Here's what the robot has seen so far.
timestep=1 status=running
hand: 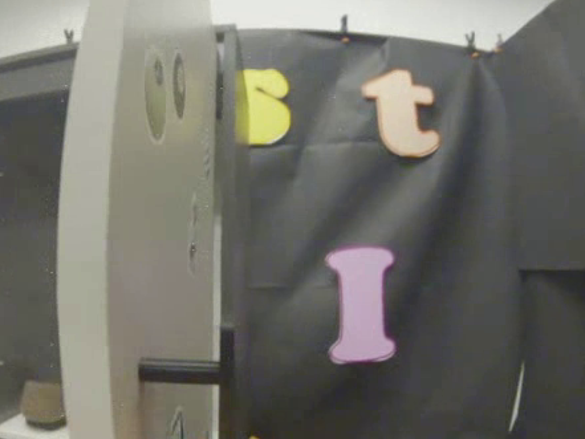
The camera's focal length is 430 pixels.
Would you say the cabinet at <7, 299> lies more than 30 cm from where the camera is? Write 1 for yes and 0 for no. 1
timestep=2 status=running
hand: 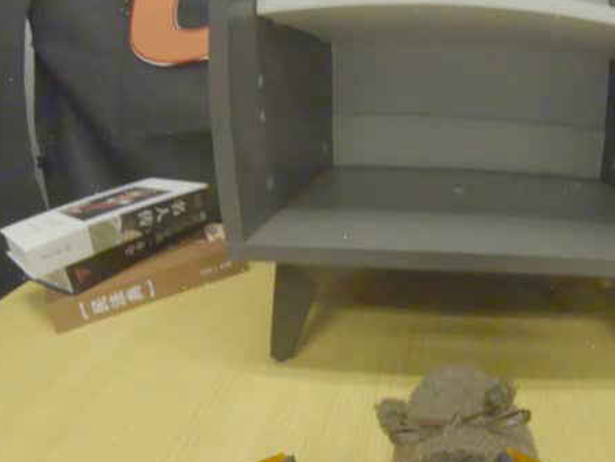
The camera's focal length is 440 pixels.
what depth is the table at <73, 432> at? 28.1 cm
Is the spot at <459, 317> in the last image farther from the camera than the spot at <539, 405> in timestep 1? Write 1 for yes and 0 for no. 0
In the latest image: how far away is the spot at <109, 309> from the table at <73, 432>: 21.1 cm
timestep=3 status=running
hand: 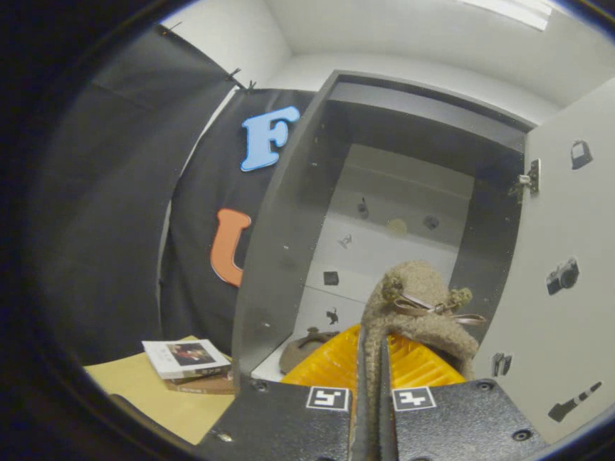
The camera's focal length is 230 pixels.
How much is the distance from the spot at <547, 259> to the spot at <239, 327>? 43.9 cm
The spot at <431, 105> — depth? 31.4 cm
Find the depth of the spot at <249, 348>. 33.3 cm
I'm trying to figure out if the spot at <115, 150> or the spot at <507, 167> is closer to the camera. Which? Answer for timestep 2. the spot at <507, 167>
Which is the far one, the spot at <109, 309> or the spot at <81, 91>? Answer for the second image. the spot at <81, 91>
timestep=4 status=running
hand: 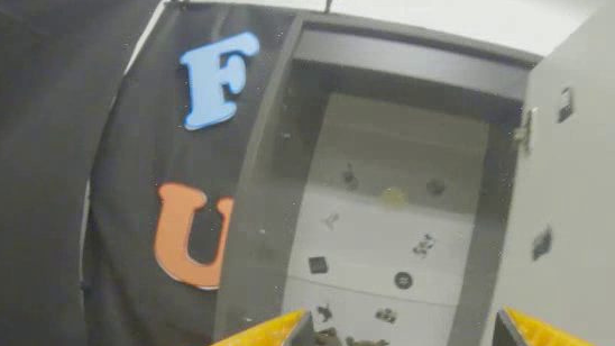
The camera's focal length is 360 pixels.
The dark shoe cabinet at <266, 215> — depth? 58.7 cm
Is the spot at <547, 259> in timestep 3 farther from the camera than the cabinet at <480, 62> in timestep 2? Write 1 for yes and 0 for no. 0
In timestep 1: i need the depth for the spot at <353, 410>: 94.6 cm
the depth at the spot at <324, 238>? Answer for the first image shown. 102.3 cm
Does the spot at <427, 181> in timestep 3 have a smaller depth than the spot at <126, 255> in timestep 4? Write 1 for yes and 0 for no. 1
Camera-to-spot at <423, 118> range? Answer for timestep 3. 32.5 cm
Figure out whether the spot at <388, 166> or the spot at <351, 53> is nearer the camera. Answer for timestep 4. the spot at <351, 53>
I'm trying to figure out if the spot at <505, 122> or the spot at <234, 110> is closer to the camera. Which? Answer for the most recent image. the spot at <505, 122>
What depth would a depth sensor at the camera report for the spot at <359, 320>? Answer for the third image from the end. 41.7 cm
